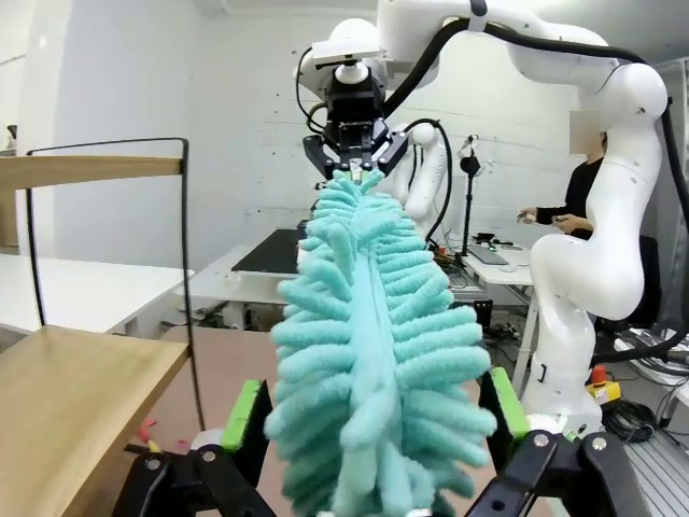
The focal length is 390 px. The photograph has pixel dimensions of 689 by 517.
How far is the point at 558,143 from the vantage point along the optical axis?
334.1 centimetres

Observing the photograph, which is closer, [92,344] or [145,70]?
[92,344]

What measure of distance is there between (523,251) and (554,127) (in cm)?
193.7

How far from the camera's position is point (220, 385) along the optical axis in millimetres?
571

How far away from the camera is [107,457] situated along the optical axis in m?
0.199

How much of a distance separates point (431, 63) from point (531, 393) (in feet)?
1.933

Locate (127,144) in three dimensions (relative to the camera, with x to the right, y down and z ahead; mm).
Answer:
(-1274, -704, 1982)

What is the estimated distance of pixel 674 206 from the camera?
2.494 m

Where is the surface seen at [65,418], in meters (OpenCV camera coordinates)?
(-0.206, 0.113, 0.220)

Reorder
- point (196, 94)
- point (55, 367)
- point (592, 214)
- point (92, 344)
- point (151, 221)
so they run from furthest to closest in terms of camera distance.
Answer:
1. point (196, 94)
2. point (151, 221)
3. point (592, 214)
4. point (92, 344)
5. point (55, 367)

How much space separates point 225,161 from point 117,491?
3.196 m

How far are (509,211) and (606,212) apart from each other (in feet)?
10.292

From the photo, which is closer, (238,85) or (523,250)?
(523,250)

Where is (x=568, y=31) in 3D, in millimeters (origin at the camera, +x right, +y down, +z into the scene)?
(353, -366, 464)

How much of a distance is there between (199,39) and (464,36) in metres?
2.417

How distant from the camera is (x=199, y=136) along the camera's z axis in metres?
3.134

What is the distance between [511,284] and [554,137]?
100.48 inches

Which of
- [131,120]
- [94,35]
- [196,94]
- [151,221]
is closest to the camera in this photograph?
[94,35]

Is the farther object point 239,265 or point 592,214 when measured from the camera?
point 239,265

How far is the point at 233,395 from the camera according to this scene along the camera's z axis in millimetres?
547

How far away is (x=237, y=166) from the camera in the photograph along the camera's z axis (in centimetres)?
322.3

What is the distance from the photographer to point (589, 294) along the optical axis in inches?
20.82

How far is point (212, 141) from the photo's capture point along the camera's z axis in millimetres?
3157
